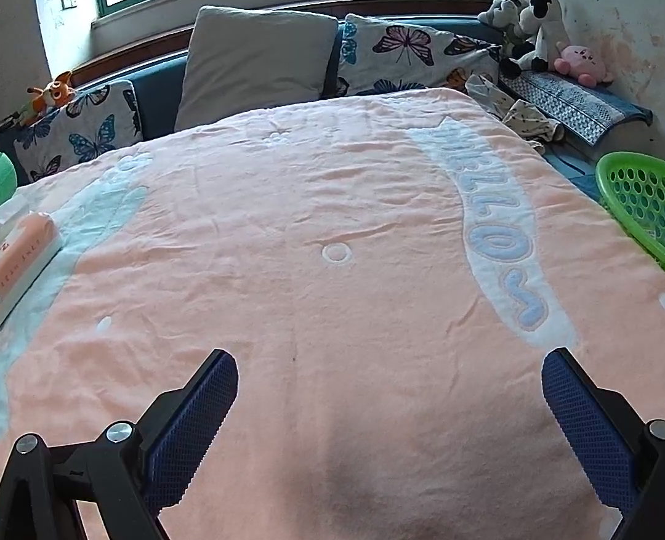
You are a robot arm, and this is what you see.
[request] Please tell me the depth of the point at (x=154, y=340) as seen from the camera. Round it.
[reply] 28 cm
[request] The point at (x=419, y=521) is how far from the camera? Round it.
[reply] 16 cm
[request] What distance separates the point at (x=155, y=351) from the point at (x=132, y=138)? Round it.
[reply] 119 cm
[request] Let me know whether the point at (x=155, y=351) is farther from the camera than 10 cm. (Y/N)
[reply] Y
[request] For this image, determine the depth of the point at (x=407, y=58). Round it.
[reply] 111 cm
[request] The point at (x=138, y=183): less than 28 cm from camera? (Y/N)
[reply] N
